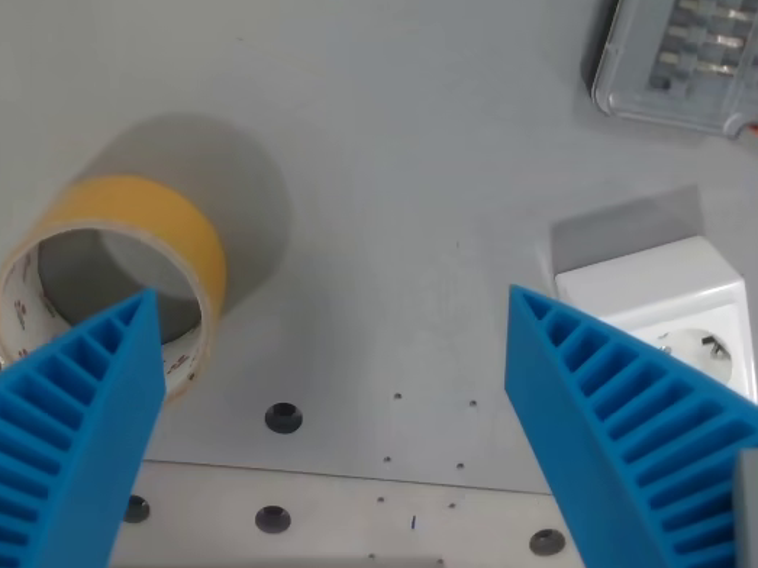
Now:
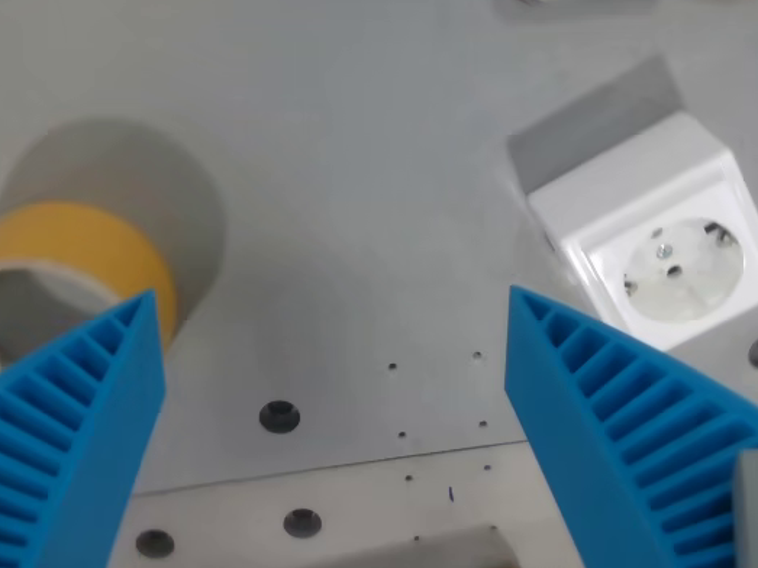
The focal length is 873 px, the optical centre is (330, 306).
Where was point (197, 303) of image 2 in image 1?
[242, 298]
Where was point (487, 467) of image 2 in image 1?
[452, 505]
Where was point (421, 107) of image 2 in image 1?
[488, 178]
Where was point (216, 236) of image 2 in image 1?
[277, 243]
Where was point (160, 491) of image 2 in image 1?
[152, 461]
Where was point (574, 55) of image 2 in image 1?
[627, 168]
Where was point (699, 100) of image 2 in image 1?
[717, 231]
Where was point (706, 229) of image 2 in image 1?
[703, 341]
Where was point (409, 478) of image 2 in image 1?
[381, 500]
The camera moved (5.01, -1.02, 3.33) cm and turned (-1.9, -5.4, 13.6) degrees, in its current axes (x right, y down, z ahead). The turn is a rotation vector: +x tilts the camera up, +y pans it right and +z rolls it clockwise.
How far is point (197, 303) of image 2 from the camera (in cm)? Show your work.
Match in image 1: (242, 298)
Lens distortion: small
Corrected for the turn = (242, 298) rotated by (1.9, 5.4, -13.6) degrees = (321, 281)
Parallax in x = 321 − 197 = 124 px
Pixels from centre = 321 − 330 = -9 px
Depth = (focal length × move right − pixels from centre × move ahead) ÷ parallax = (873 × 5.01 − (-9) × 3.33) ÷ 124 = (4373.73 − (-29.97)) ÷ 124 = 4403.7 ÷ 124 = 35.5 cm
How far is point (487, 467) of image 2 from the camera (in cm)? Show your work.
Match in image 1: (452, 505)
Lens distortion: small
Corrected for the turn = (452, 505) rotated by (1.9, 5.4, -13.6) degrees = (576, 434)
Parallax in x = 576 − 487 = 89 px
Pixels from centre = 576 − 330 = 246 px
Depth = (focal length × move right − pixels from centre × move ahead) ÷ parallax = (873 × 5.01 − 246 × 3.33) ÷ 89 = (4373.73 − 819.18) ÷ 89 = 3554.55 ÷ 89 = 39.9 cm
